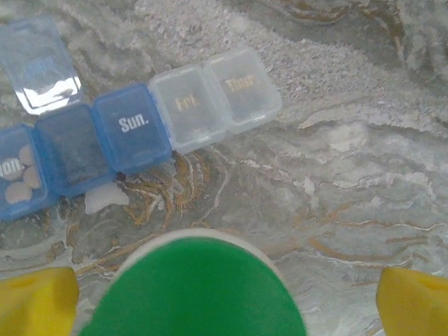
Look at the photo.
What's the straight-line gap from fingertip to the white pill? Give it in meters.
0.097

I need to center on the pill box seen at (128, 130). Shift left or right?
left

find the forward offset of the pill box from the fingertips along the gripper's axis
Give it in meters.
0.077

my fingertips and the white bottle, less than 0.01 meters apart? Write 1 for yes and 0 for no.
0

